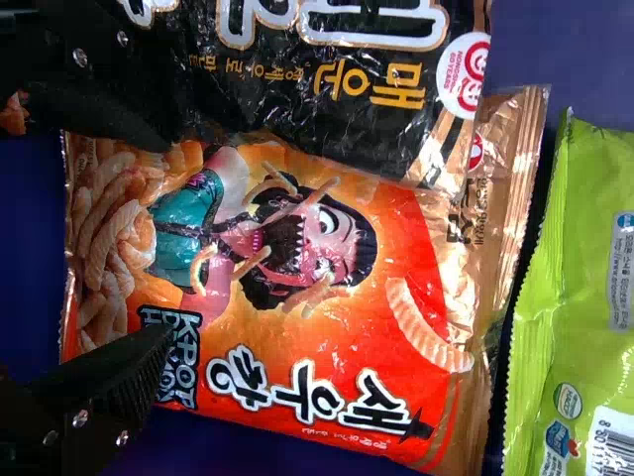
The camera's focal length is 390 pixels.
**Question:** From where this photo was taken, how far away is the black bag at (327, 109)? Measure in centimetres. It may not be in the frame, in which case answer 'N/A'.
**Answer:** 14.0

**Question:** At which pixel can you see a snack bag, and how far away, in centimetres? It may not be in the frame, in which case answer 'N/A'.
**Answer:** (297, 342), 16.5cm

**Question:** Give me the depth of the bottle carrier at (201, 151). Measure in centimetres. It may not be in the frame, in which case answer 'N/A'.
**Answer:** N/A

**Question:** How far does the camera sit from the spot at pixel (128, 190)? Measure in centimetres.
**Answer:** 17.7

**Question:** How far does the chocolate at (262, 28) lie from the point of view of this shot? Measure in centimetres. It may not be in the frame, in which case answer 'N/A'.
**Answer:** N/A

